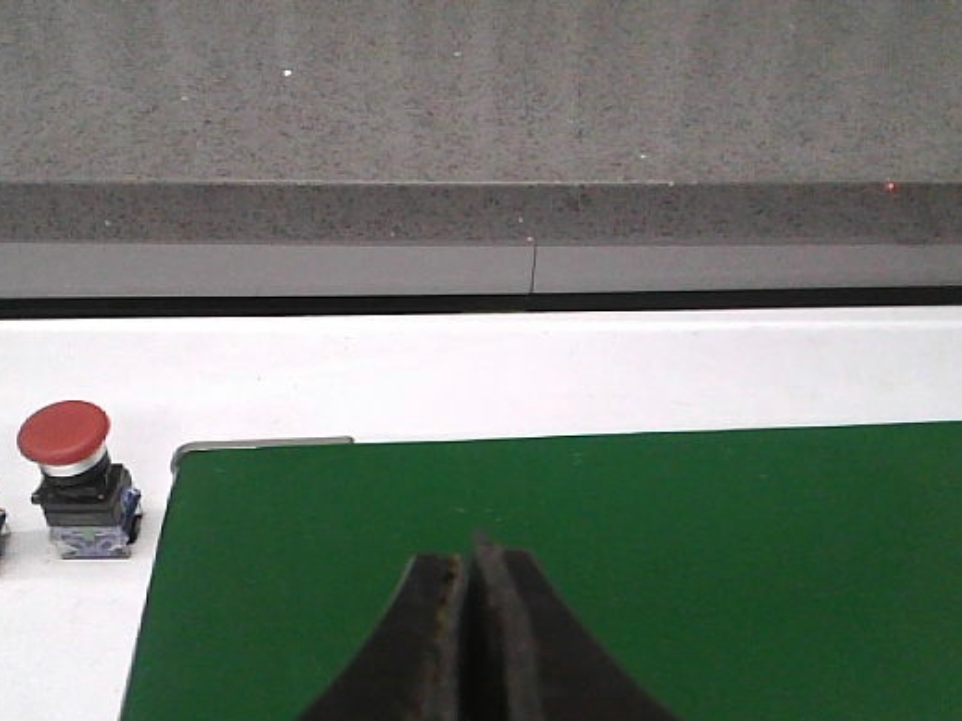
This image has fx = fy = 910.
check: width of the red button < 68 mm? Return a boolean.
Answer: True
